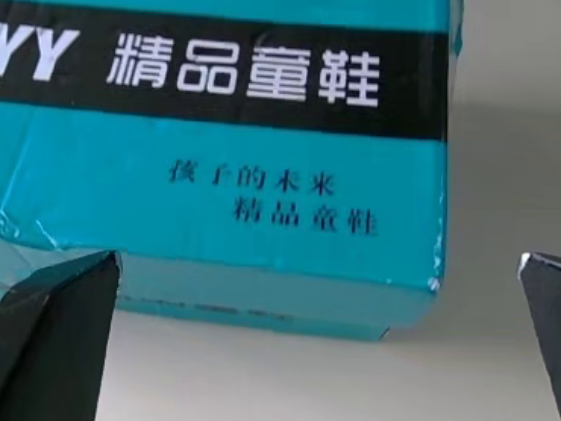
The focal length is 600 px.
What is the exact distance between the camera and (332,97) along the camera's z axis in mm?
161

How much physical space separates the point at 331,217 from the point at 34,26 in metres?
0.100

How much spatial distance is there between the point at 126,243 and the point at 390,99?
0.078 meters

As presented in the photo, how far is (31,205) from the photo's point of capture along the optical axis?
14.7 cm

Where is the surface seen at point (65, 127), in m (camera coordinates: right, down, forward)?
(-0.056, -0.021, 0.156)

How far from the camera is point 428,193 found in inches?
5.85

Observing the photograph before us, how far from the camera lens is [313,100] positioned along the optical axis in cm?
16.0

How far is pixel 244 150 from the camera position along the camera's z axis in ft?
0.506

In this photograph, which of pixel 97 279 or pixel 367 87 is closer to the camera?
pixel 97 279

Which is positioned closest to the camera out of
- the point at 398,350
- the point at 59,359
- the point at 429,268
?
the point at 59,359

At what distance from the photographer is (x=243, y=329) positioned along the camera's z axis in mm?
198

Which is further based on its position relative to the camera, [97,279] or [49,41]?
[49,41]

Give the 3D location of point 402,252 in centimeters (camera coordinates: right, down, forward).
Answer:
(2.9, 1.0, 14.2)

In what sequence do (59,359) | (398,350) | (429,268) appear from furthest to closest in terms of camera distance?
(398,350)
(429,268)
(59,359)

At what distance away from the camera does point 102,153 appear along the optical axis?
154 mm

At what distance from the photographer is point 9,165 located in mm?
151

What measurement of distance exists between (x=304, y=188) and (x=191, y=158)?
0.030 m

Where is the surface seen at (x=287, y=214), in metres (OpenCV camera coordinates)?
(0.002, 0.001, 0.147)

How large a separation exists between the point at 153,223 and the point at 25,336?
79 millimetres

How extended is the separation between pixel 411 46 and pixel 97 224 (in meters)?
0.097

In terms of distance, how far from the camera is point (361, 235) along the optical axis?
14.4 centimetres
